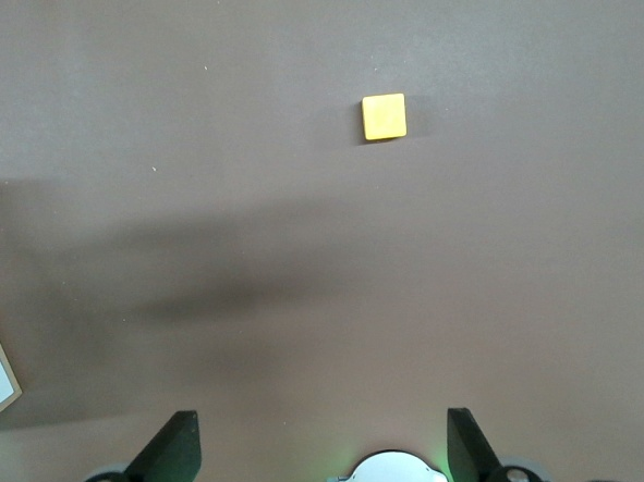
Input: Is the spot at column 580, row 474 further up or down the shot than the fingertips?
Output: Down.
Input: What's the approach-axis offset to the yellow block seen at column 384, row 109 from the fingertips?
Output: 37.2 cm.
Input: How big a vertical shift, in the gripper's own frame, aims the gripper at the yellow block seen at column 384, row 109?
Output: Up 20.4 cm.
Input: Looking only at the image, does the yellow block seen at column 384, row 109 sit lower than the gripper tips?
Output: No.
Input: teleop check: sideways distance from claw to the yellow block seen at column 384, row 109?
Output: Right 5.4 cm.
